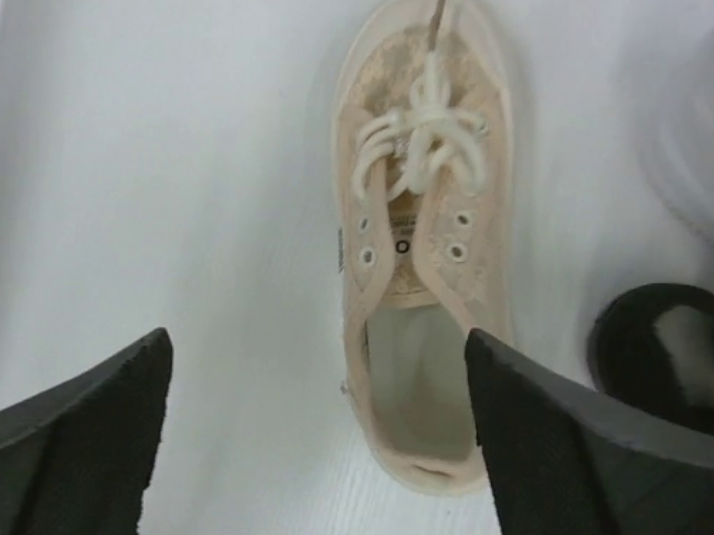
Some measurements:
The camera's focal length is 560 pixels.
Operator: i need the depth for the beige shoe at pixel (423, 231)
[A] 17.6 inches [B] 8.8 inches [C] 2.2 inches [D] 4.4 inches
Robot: [B]
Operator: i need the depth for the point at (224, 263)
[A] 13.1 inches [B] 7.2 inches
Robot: [A]
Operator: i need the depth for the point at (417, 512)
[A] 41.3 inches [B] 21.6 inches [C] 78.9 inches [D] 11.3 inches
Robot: [D]
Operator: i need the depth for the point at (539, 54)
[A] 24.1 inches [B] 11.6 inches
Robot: [B]
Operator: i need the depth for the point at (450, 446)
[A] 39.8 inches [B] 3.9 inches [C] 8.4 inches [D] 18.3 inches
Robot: [C]
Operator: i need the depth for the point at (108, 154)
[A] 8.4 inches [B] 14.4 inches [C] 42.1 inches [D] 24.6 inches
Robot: [B]
